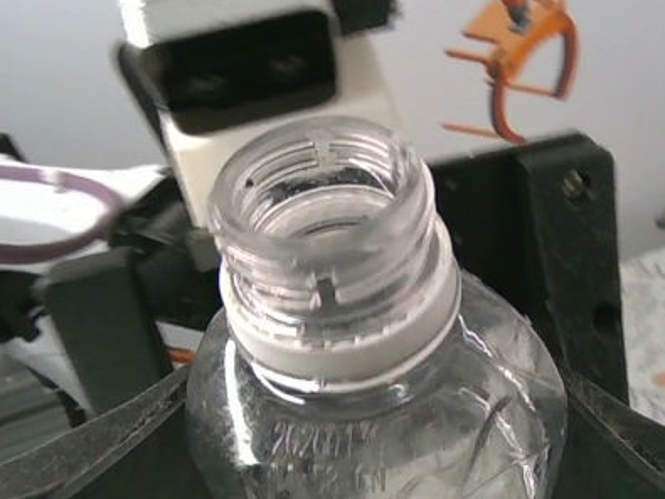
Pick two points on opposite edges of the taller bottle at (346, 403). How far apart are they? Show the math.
Physical size ≈ 6.4 cm
Edges: (188, 384), (563, 429)
Apparent size = √((563 - 188)² + (429 - 384)²) = 378 px
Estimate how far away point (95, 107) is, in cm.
68.8
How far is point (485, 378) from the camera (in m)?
0.102
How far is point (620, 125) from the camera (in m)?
0.802
